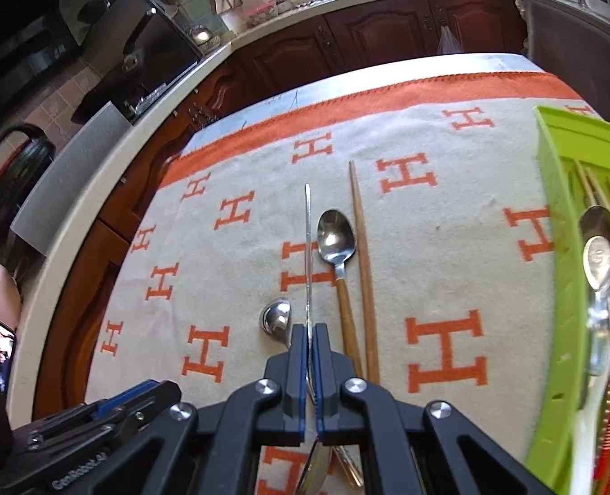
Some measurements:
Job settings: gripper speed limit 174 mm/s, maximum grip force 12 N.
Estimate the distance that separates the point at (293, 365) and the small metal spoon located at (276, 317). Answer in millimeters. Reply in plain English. I'd say 101 mm.
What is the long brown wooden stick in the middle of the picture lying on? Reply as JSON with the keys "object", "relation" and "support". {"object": "long brown wooden stick", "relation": "on", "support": "cloth with an orange H pattern"}
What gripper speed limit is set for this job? The gripper speed limit is 174 mm/s.
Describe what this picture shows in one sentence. A dark gripper reaches over spoons and thin sticks lying on a pale cloth with orange H shapes, with a green tray of utensils to the right and kitchen cabinets behind.
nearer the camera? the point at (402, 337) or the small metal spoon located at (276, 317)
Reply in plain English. Going with the point at (402, 337).
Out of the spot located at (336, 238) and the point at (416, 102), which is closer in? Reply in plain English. The spot located at (336, 238) is closest.
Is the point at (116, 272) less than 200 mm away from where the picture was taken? no
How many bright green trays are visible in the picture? One green tray
